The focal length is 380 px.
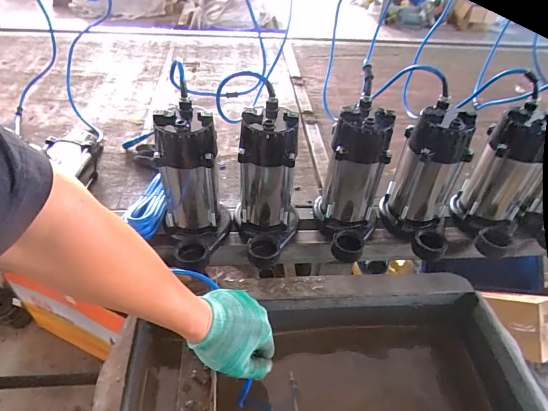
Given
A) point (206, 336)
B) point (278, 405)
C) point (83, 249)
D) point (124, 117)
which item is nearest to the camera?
point (83, 249)

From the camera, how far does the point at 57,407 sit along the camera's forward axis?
1.133 m

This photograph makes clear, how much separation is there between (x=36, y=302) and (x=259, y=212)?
902 millimetres

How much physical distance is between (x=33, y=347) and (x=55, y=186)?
122.5 cm

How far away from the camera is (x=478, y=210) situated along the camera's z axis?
0.707m

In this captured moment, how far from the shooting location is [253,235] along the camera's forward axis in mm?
659

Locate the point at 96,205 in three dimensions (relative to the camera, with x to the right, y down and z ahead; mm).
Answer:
(-145, 0, 307)

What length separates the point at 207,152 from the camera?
1.786ft

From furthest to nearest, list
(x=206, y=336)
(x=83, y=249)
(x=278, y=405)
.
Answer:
(x=278, y=405)
(x=206, y=336)
(x=83, y=249)

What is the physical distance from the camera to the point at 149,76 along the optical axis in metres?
1.151

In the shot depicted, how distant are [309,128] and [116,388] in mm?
716

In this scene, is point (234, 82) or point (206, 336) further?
point (234, 82)

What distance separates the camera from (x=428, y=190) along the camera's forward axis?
2.146 feet

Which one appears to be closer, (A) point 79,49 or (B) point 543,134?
(B) point 543,134

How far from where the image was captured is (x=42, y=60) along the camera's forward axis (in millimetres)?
1184

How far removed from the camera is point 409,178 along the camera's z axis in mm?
657

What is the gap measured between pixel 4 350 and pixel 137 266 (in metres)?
1.215

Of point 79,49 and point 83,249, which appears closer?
point 83,249

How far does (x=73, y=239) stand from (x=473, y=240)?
67.1 cm

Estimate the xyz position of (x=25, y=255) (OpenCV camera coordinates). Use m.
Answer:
(-0.191, 0.038, 0.288)

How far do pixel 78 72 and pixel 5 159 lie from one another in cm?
111.8

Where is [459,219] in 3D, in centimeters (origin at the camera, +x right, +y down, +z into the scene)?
(35.8, 2.7, 72.7)

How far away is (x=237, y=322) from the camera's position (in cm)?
47.2
